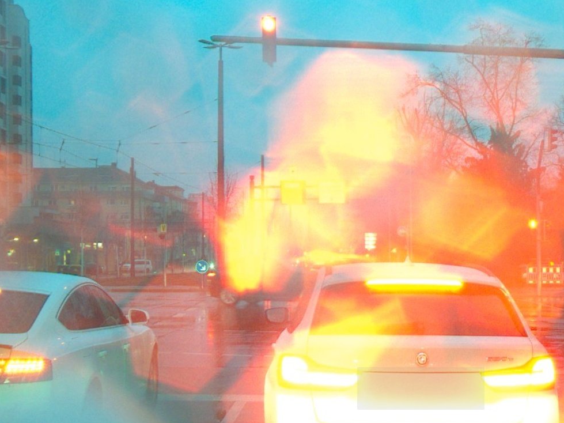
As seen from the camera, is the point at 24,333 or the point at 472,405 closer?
the point at 472,405

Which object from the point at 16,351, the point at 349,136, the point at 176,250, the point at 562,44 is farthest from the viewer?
the point at 349,136

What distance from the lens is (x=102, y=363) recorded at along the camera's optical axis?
6585 millimetres

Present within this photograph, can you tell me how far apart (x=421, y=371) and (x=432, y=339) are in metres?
0.18

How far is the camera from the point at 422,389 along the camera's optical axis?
506 cm

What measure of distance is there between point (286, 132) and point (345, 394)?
65317mm

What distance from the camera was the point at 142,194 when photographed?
49722 millimetres

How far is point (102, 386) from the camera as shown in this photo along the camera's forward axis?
6.84 m

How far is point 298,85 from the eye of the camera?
6977 cm

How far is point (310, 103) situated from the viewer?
69824 millimetres

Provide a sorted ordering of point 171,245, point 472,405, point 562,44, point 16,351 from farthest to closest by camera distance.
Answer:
point 171,245, point 562,44, point 16,351, point 472,405

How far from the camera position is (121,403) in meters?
7.17

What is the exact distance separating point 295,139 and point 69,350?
64172mm

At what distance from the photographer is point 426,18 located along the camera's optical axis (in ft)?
16.8

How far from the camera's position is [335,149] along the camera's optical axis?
230ft

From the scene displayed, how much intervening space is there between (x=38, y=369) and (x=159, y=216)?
44232 millimetres

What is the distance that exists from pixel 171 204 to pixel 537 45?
34.7 metres

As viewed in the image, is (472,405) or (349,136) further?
(349,136)

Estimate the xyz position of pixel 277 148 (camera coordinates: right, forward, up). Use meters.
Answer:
(-0.32, 70.10, 4.43)

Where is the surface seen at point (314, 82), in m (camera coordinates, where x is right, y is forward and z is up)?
(2.48, 69.69, 9.12)

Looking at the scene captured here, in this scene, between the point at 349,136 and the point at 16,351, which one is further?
the point at 349,136

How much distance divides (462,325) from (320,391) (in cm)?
87

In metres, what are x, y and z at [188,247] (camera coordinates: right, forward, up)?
(-4.54, 45.64, -1.69)
